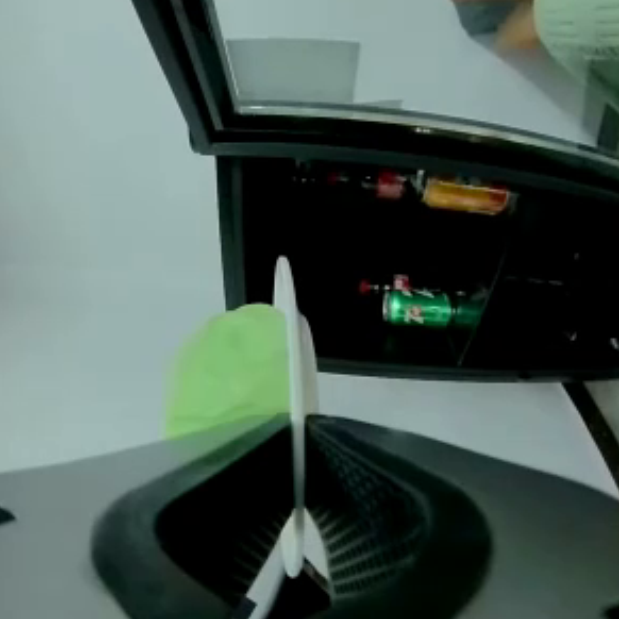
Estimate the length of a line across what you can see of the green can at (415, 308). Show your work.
Physical size ≈ 12.7 cm
Opposite edges: (383, 308), (454, 308)
Size in pixels = 454 - 383 = 71 px
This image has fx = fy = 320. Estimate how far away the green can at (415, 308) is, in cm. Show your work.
Depth = focal length * physical size / size in pixels = 320 * 12.7 / 71 = 57.2 cm
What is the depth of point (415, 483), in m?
0.07
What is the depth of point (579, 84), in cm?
22.8
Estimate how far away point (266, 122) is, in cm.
30.3
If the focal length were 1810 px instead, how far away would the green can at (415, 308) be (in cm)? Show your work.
Depth = focal length * physical size / size in pixels = 1810 * 12.7 / 71 = 323.8 cm
